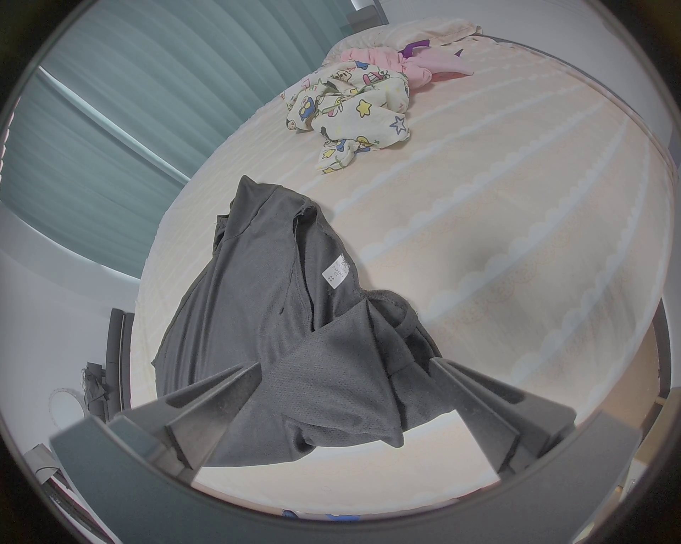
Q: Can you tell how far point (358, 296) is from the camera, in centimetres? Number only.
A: 15.5
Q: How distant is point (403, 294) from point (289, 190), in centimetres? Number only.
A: 21.9
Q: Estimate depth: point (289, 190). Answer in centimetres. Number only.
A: 25.8
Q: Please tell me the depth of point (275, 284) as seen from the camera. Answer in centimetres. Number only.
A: 21.7
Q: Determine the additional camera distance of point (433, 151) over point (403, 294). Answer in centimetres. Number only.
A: 3.5
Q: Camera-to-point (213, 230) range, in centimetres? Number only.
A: 37.5
